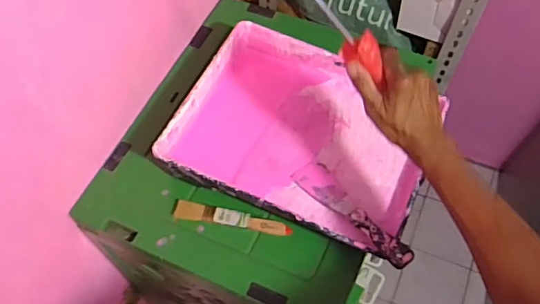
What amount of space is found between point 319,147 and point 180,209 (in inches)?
8.85

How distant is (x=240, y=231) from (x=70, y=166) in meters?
0.25

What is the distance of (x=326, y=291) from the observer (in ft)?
2.28

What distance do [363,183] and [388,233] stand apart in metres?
0.09

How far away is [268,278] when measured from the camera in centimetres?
68.2

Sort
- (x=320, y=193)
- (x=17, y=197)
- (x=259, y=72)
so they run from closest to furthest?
(x=17, y=197), (x=320, y=193), (x=259, y=72)

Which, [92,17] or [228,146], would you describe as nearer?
[92,17]

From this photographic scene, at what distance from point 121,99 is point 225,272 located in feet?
0.99

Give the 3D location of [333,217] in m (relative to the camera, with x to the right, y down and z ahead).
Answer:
(0.086, 0.090, 0.677)

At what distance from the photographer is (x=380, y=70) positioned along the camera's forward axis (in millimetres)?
539

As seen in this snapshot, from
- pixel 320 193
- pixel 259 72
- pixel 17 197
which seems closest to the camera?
pixel 17 197

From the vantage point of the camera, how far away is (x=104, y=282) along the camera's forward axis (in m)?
0.88

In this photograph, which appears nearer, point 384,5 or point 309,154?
point 309,154

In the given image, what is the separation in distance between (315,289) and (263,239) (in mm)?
98

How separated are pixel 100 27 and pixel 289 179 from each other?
33.1 centimetres

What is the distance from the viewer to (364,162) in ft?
2.42

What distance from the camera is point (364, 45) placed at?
52.4 centimetres

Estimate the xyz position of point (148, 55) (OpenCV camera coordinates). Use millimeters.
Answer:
(-192, -152, 783)

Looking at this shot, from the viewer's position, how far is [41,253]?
70.6cm

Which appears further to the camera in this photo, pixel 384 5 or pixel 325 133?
pixel 384 5

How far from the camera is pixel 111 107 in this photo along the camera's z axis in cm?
73.3

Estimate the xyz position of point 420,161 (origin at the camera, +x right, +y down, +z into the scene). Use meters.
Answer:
(0.158, 0.010, 0.525)

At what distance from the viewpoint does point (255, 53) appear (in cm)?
83.3
